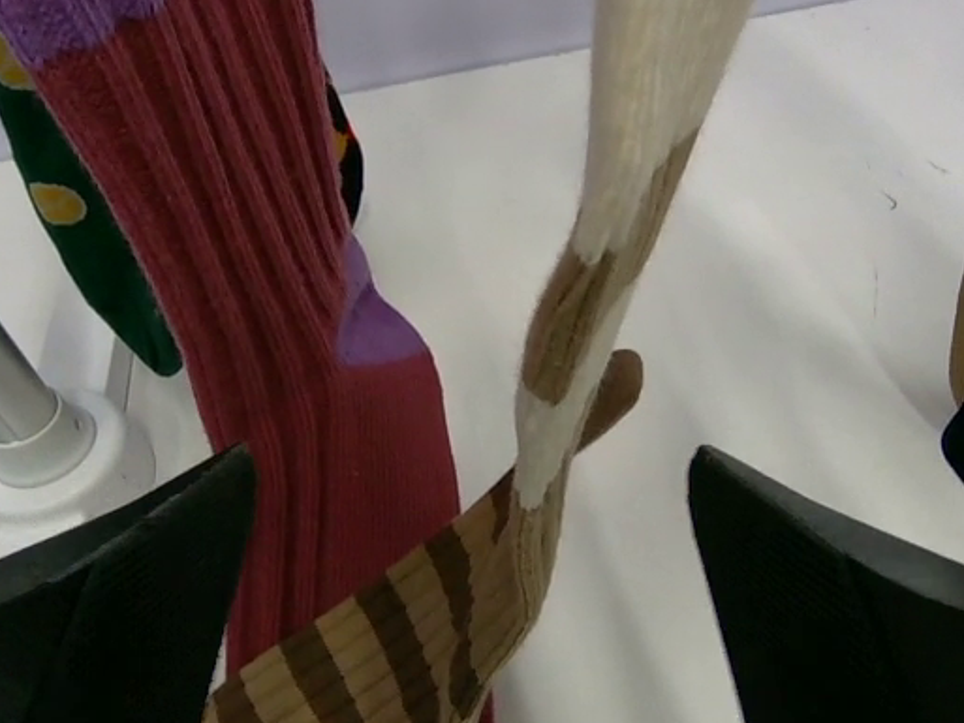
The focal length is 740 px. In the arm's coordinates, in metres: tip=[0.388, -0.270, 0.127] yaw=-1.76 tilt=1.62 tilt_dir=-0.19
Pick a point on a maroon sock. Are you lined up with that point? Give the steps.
Maroon sock: pixel (262, 267)
Spot straight below the gripper: (496, 675)
Error right in the picture ≈ -0.041 m
Error up in the picture ≈ 0.031 m
Picture right, in the arm's axes = (cos(yaw), sin(yaw)) = (cos(-1.76), sin(-1.76)) = (-0.188, -0.982)
Picture up, in the arm's axes = (-sin(yaw), cos(yaw)) = (0.982, -0.188)
Move = error right × picture right + error up × picture up = -0.041 × (-0.188, -0.982) + 0.031 × (0.982, -0.188) = (0.038, 0.034) m
Goal = tip + move = (0.388, -0.270) + (0.038, 0.034) = (0.426, -0.236) m
Distance to move = √(0.038² + 0.034²) = 0.051 m
Lined up (within 0.02 m)? 0.051 ≥ 0.02, so no
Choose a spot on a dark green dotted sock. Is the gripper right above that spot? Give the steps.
Dark green dotted sock: pixel (74, 211)
Spot straight below the gripper: (496, 675)
Error right in the picture ≈ -0.117 m
Error up in the picture ≈ 0.097 m
Picture right, in the arm's axes = (cos(yaw), sin(yaw)) = (cos(-1.76), sin(-1.76)) = (-0.188, -0.982)
Picture up, in the arm's axes = (-sin(yaw), cos(yaw)) = (0.982, -0.188)
Move = error right × picture right + error up × picture up = -0.117 × (-0.188, -0.982) + 0.097 × (0.982, -0.188) = (0.117, 0.097) m
Goal = tip + move = (0.388, -0.270) + (0.117, 0.097) = (0.505, -0.173) m
Distance to move = √(0.117² + 0.097²) = 0.152 m
Lined up (within 0.02 m)? 0.152 ≥ 0.02, so no
